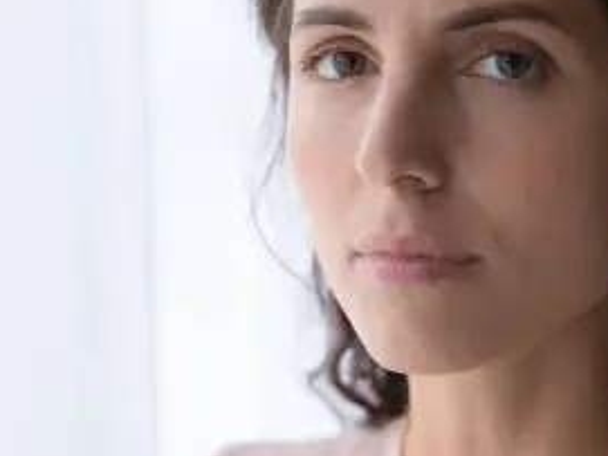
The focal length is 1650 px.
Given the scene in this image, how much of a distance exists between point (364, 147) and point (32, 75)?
15 cm

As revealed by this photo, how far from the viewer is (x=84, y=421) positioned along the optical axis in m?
0.67

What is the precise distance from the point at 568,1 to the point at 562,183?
82mm

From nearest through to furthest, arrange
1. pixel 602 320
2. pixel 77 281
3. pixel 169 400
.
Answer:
pixel 77 281 → pixel 602 320 → pixel 169 400

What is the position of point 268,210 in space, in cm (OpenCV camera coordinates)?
(-2, -1, 103)

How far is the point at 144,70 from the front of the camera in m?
0.70

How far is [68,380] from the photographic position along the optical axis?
0.66m

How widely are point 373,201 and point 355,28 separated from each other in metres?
0.08

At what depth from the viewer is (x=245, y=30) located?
0.97 meters

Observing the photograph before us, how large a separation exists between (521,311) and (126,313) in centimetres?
18

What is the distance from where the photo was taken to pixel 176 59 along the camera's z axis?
95 cm

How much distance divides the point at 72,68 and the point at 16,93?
0.03 m

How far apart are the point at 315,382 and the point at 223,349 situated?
6 cm

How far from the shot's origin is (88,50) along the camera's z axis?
2.19ft

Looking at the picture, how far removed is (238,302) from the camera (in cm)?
102

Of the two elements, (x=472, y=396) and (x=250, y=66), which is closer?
(x=472, y=396)

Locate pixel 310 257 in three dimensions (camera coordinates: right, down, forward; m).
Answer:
(0.00, 0.02, 1.04)

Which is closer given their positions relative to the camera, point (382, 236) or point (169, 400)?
point (382, 236)

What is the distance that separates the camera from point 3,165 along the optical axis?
632 millimetres

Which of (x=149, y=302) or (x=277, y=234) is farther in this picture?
(x=277, y=234)

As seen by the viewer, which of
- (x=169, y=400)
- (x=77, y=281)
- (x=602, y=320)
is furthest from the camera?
(x=169, y=400)

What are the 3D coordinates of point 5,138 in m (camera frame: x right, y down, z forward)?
(-0.11, -0.03, 0.63)

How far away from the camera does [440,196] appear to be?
717 millimetres
